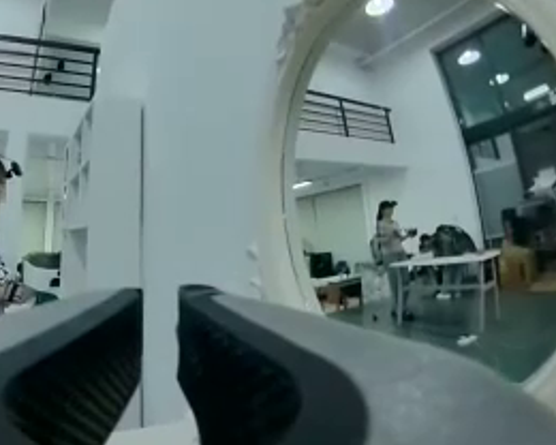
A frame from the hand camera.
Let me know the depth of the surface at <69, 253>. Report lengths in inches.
Somewhere near 68.5 inches.
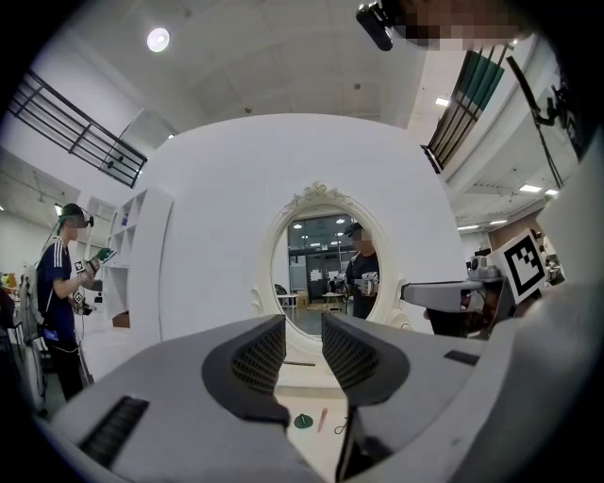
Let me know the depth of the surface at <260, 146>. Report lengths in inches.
Somewhere near 34.5 inches.
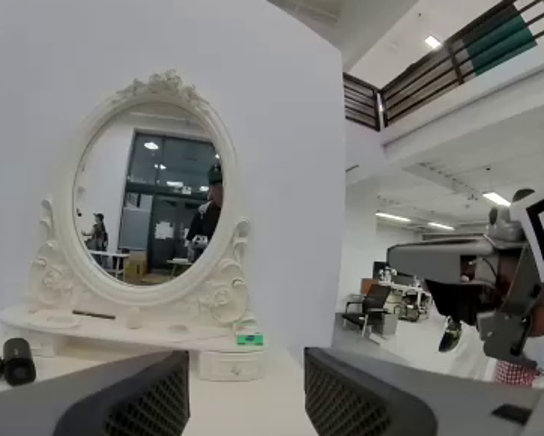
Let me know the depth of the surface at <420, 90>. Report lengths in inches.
Somewhere near 109.4 inches.
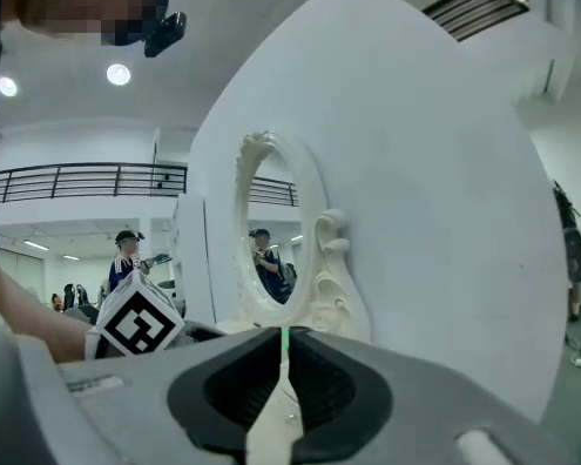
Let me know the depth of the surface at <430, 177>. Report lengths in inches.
Somewhere near 9.6 inches.
